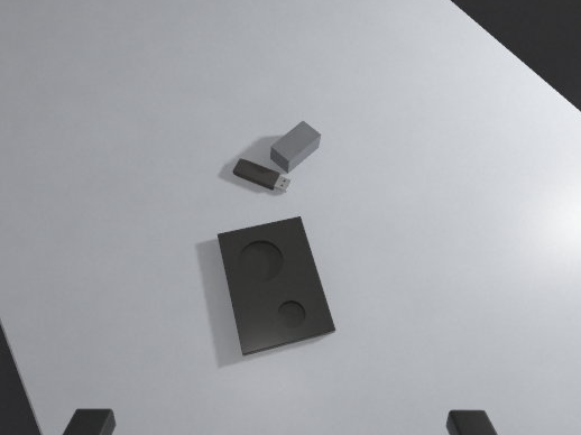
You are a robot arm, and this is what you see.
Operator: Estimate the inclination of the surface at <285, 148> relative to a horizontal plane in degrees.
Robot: 1°
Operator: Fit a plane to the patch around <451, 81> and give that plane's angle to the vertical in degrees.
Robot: 90°
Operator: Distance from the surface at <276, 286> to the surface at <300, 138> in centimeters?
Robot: 13.8 cm
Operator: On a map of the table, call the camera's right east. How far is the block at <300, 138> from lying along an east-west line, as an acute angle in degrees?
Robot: 46°
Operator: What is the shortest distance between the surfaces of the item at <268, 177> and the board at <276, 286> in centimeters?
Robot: 2.9 cm
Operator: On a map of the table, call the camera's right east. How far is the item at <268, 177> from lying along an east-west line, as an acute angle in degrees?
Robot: 23°
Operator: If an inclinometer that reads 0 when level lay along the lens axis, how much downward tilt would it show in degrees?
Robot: 63°
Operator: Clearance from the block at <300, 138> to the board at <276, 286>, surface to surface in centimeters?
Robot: 4.9 cm
